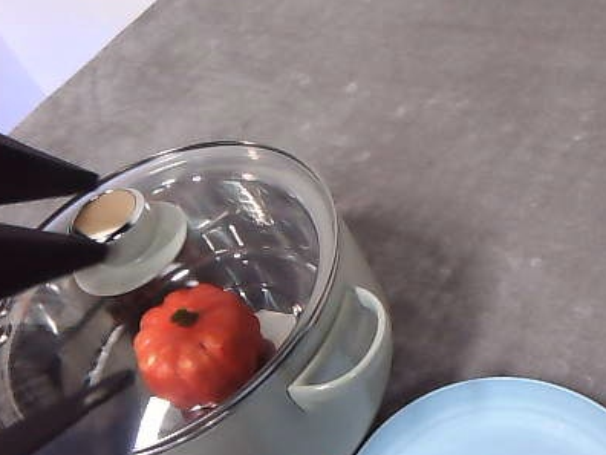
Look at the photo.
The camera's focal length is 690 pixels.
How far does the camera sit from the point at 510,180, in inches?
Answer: 22.4 in
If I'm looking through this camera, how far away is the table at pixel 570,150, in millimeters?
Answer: 568 mm
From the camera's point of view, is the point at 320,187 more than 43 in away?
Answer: No
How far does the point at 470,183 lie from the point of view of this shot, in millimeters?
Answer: 583 mm
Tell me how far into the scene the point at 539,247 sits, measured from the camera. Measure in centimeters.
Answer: 51.3 cm
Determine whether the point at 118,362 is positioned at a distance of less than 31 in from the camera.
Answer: Yes
